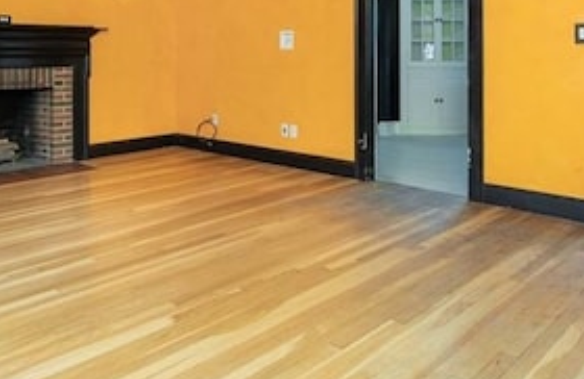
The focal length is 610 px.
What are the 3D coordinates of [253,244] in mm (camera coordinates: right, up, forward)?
(-238, -306, 3691)

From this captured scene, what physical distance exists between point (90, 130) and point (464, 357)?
488 centimetres

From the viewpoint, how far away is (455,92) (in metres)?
8.48

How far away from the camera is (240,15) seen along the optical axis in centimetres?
623

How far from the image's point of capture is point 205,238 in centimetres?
379

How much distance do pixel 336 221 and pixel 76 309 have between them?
1.95m

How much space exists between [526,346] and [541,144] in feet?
7.48

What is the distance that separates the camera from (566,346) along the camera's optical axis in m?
2.56

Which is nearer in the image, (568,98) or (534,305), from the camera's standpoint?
(534,305)

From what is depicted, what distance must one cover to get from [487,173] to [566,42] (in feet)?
3.63

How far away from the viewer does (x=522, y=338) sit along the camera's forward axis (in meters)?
2.61

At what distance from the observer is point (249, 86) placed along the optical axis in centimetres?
629

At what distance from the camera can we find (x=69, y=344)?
7.98 feet

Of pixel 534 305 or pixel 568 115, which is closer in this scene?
pixel 534 305

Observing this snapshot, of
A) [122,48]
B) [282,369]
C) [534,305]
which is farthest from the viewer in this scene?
[122,48]

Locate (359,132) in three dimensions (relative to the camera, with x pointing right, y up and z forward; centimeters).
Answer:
(58, 53, 545)

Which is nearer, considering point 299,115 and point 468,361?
point 468,361

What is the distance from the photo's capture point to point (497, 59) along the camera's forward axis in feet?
15.0

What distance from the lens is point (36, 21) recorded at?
5672mm

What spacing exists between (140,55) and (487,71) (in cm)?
381

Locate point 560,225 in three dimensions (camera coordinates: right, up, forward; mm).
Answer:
(1739, -207, 4251)

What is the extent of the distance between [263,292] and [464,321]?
89 cm

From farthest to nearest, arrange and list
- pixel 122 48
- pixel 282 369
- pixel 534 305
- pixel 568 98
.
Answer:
1. pixel 122 48
2. pixel 568 98
3. pixel 534 305
4. pixel 282 369
